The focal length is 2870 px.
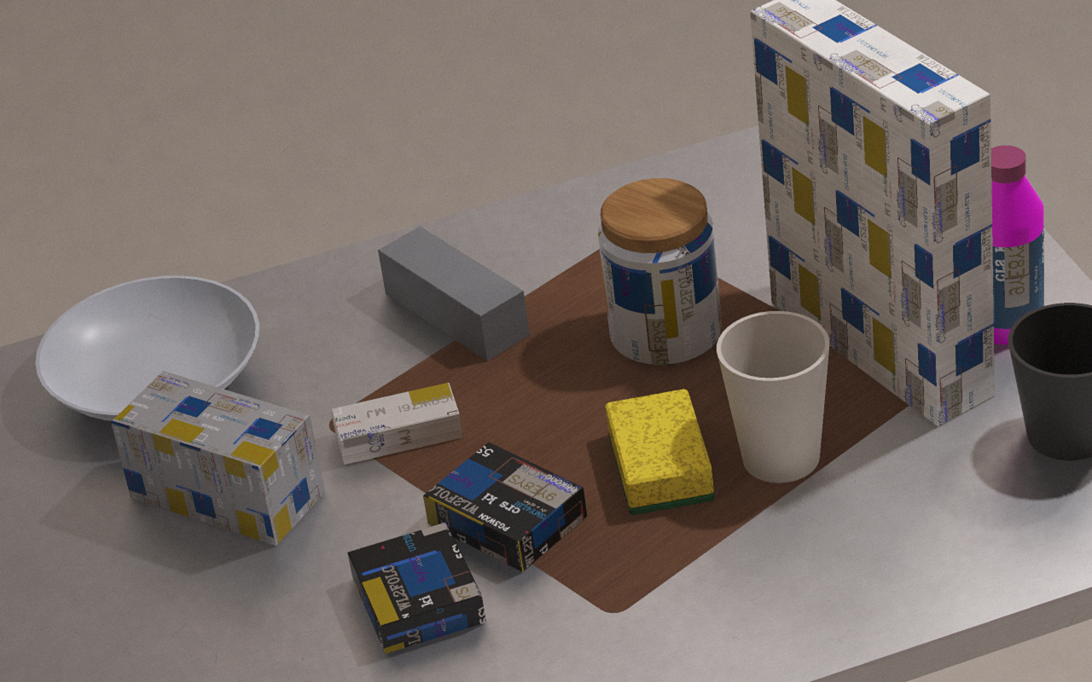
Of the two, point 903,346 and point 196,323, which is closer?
point 903,346

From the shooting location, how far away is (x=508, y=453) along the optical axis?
2078mm

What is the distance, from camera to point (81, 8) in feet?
13.89

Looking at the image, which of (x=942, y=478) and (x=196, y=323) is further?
(x=196, y=323)

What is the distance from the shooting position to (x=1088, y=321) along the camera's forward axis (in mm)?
2054

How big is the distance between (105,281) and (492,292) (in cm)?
156.0

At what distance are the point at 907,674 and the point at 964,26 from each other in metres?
2.14

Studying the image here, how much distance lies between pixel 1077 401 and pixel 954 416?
0.12 metres

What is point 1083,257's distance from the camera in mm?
3499

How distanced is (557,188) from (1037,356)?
19.33 inches

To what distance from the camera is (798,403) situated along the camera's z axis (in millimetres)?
2013

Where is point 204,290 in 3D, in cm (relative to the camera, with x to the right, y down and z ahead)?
(-27.1, -4.0, 227.7)

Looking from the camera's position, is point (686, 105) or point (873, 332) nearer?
point (873, 332)

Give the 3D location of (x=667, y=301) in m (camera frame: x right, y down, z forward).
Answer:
(0.091, -0.030, 2.142)

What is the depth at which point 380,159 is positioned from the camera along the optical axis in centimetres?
383.2

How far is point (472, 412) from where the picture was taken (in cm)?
216.7

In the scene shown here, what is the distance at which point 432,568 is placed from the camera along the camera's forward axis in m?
1.99

